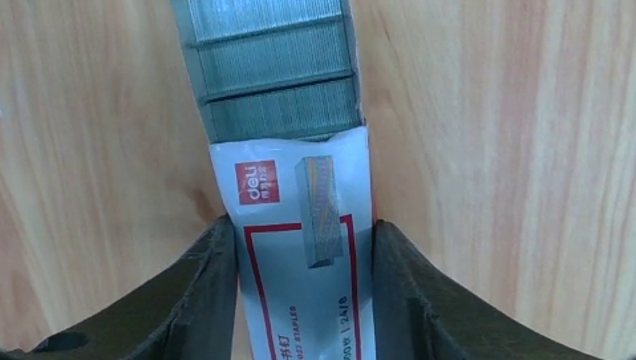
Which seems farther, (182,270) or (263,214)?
(263,214)

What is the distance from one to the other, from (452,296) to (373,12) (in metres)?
0.071

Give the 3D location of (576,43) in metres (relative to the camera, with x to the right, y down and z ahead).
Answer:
(0.061, -0.032, 0.135)

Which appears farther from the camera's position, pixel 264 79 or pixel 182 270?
pixel 264 79

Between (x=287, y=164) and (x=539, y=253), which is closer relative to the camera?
(x=287, y=164)

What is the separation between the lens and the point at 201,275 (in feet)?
0.336

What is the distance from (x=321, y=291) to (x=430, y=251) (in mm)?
34

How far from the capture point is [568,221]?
0.489ft

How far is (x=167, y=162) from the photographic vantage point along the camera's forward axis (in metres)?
0.149

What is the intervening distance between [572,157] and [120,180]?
11.6 centimetres

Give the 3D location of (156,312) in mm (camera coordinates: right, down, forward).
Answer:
(-24, 20, 86)

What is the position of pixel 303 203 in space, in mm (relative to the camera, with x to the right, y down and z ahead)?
(-3, 5, 133)

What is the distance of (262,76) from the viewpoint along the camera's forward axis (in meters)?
0.127

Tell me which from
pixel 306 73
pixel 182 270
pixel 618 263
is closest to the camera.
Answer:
pixel 182 270

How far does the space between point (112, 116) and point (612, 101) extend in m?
0.124

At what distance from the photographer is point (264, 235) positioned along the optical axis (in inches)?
5.33

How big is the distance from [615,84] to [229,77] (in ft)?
0.301

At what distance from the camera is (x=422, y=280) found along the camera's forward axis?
10.1 cm

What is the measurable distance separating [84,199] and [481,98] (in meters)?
0.106

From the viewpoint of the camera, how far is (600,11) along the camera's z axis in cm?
13.2

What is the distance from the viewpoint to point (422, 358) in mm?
80

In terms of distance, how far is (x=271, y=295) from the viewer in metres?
0.139

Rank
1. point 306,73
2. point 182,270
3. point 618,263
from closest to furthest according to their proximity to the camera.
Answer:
point 182,270, point 306,73, point 618,263
